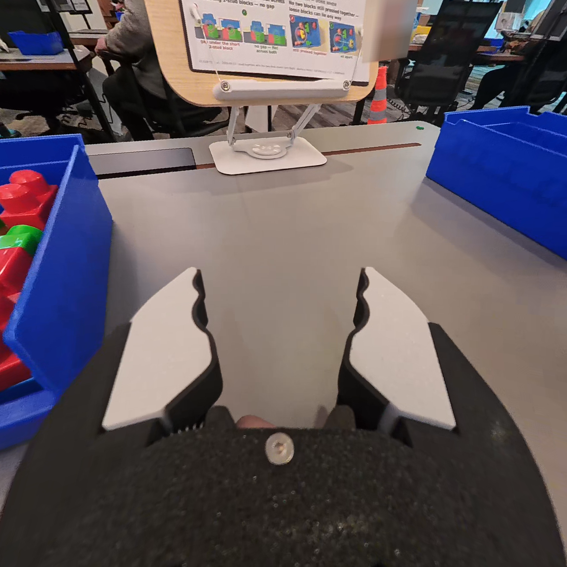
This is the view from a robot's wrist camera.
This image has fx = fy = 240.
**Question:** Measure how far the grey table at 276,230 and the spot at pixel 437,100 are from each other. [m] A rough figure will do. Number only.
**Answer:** 3.02

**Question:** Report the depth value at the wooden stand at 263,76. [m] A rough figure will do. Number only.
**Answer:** 0.35

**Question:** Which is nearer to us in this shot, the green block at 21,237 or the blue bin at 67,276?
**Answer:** blue bin

